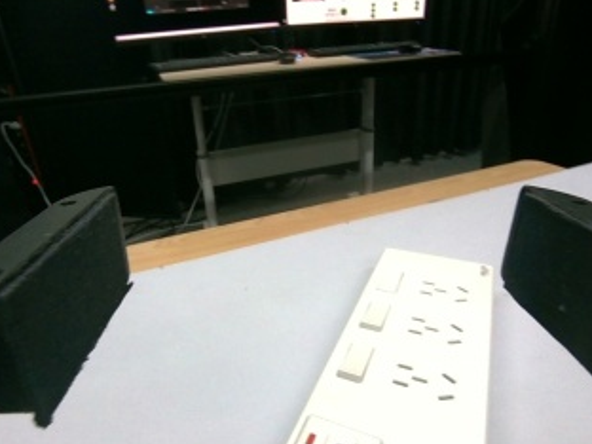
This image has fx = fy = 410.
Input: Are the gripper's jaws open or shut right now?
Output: The gripper is open, with a wide gap between its two dark jaws.
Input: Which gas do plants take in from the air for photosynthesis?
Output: Carbon dioxide
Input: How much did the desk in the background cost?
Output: Can't tell from the photo
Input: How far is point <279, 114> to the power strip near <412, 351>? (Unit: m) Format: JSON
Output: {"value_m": 2.09}
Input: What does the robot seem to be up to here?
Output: Possibly reaching for a power strip
